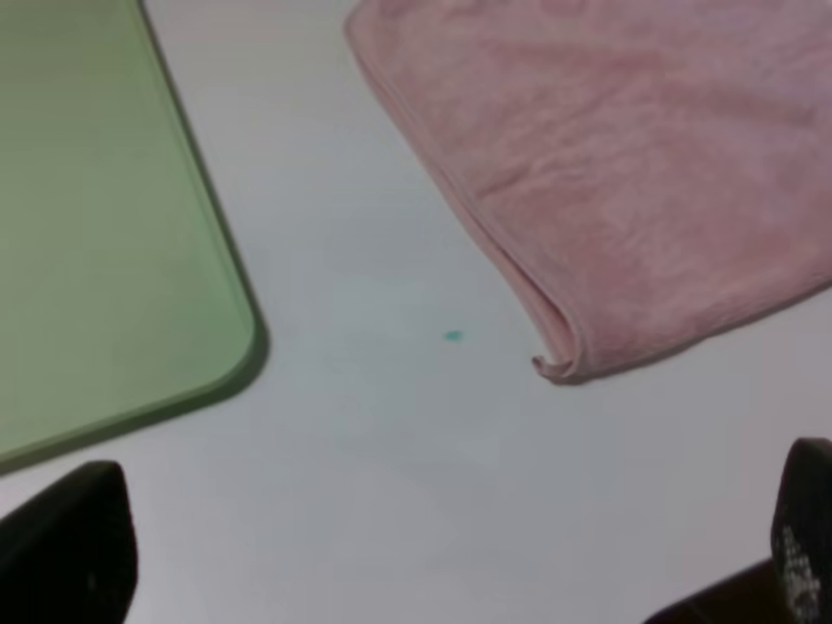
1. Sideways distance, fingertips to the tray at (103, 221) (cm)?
17.8 centimetres to the left, approximately.
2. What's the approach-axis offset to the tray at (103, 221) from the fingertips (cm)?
Around 32.3 centimetres to go.
